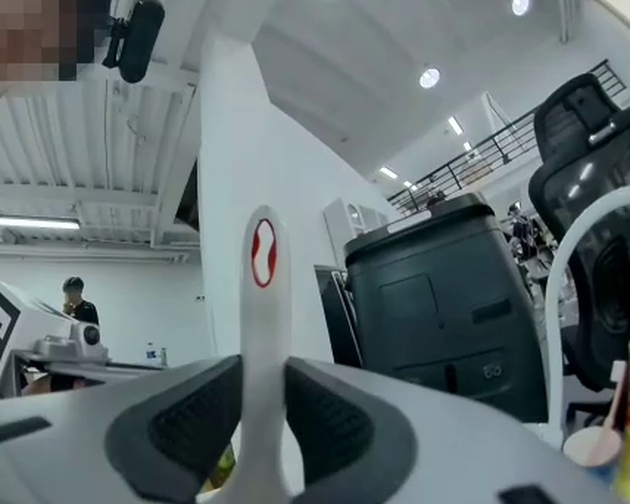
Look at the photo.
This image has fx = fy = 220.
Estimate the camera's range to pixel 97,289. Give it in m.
About 2.43 m

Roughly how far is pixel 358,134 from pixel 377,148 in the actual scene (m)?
About 0.70 m

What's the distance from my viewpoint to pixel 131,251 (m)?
About 2.89 m

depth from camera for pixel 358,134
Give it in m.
About 5.69 m

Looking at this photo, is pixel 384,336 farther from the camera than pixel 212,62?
No

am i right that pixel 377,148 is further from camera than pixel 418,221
Yes

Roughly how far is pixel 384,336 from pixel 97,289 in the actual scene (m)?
About 3.96 m

